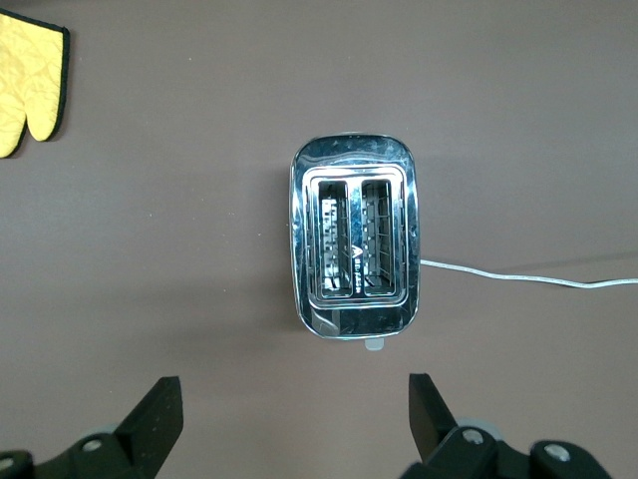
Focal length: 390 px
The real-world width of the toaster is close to 15.7 cm.
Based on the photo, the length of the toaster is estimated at 24.7 cm.
